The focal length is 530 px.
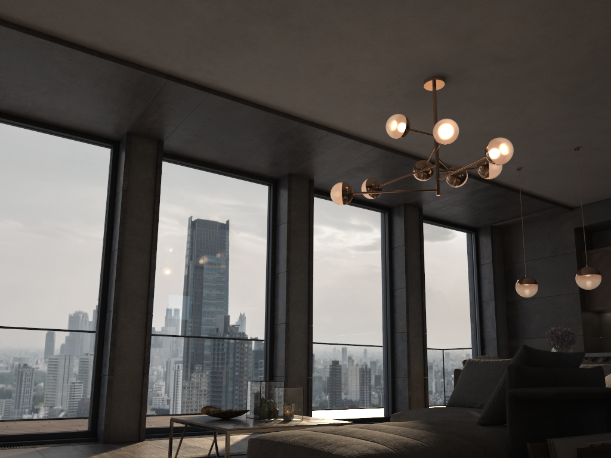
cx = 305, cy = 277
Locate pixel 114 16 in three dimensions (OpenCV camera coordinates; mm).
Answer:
(-1324, -1807, 3648)

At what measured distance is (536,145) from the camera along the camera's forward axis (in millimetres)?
5624

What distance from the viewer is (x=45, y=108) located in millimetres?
4839

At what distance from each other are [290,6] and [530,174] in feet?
13.4

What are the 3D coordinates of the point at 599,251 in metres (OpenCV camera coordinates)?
(4.14, -0.36, 7.42)

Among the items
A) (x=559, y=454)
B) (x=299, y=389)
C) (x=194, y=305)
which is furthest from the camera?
(x=194, y=305)

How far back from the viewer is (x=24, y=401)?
15.4 ft

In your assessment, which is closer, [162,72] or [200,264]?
[162,72]

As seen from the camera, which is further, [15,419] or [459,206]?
[459,206]

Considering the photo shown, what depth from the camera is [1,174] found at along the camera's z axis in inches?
191

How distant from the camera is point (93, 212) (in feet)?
17.3

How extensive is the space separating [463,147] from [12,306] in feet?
15.6

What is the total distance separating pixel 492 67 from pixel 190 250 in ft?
11.4

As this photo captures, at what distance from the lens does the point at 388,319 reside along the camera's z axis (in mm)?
7294

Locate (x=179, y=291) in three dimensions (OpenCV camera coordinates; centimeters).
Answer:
(-135, 15, 567)

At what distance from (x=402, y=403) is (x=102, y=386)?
3.83 metres

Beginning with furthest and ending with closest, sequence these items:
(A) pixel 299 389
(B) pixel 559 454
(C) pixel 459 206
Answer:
1. (C) pixel 459 206
2. (A) pixel 299 389
3. (B) pixel 559 454

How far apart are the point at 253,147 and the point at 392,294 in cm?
296

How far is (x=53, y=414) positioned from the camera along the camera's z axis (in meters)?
4.82

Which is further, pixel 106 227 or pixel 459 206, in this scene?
pixel 459 206

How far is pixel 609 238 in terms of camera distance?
7.66 meters

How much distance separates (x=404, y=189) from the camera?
269 inches

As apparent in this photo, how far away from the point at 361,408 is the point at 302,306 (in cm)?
167
